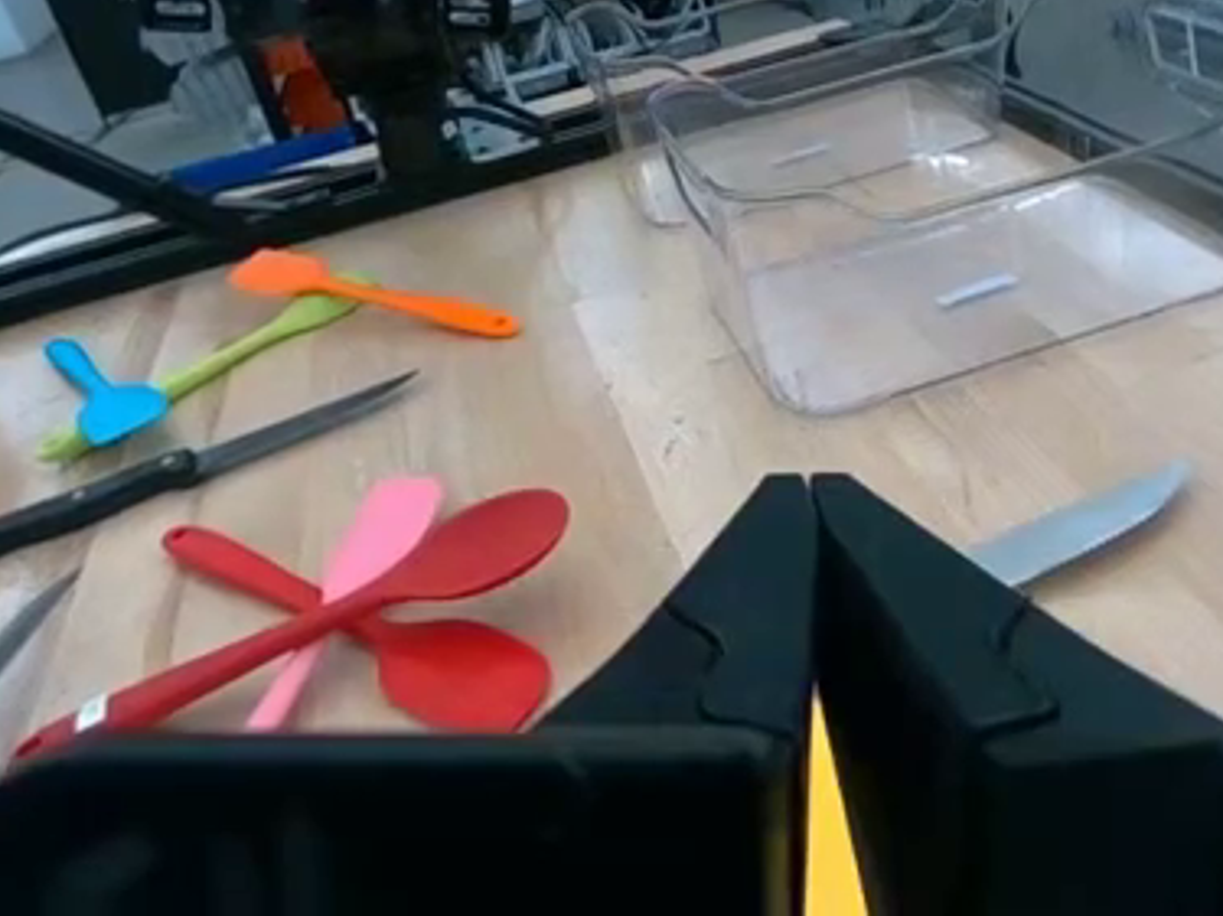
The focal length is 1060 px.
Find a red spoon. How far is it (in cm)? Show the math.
Location: (523, 513)
Opposite edges: (25, 741), (564, 510)
Apparent span = √((564 − 25)² + (741 − 510)²) = 586 px
Physical span ≈ 19.8 cm
Depth = focal length × physical span / apparent span = 1060 × 19.8 / 586 = 35.8 cm
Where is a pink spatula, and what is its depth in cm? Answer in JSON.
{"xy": [402, 506], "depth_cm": 41.6}
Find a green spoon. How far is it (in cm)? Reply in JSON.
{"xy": [314, 311], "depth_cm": 61.4}
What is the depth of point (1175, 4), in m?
0.497
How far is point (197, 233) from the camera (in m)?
0.712
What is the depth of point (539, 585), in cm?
38.0
